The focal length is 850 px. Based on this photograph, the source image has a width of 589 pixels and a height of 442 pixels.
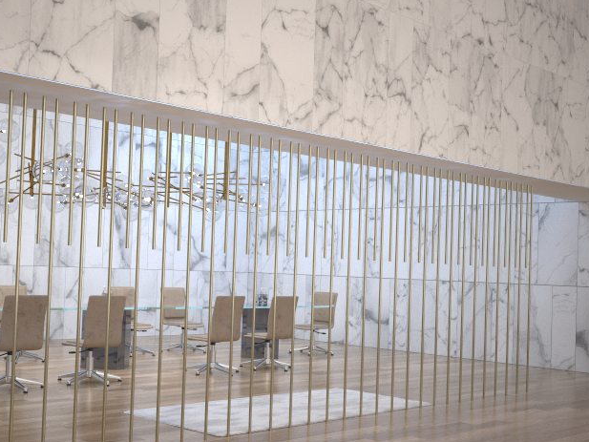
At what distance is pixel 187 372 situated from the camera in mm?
10580

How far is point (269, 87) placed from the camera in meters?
6.72

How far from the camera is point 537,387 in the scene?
10.7 meters

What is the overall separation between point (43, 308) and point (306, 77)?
3794mm

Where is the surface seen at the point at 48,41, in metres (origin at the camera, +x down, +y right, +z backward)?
(-1.13, -1.56, -5.28)

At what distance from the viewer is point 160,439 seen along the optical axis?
6475 mm

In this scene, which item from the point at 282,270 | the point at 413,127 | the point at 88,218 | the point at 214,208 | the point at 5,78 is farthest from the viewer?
the point at 282,270

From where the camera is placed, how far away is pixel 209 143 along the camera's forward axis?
16845 mm

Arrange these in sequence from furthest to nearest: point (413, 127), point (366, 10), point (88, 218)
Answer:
point (88, 218)
point (413, 127)
point (366, 10)

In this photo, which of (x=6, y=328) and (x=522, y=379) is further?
(x=522, y=379)

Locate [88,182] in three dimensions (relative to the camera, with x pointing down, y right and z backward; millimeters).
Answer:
(-519, -2792, -11313)

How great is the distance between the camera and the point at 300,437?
6826mm

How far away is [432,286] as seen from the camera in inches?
570

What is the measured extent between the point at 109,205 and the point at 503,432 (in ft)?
17.4

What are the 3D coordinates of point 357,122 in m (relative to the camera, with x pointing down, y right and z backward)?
(-0.86, 0.55, -7.52)

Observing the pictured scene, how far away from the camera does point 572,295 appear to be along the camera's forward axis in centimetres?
1283

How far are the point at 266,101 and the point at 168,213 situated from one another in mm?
9642

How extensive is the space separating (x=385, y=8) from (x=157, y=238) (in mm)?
9012

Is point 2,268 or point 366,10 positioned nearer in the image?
point 366,10

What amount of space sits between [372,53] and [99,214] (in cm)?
311

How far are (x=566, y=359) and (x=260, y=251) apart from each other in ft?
22.0

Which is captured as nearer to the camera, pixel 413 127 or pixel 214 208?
pixel 214 208

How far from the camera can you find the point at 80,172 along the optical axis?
10163 mm
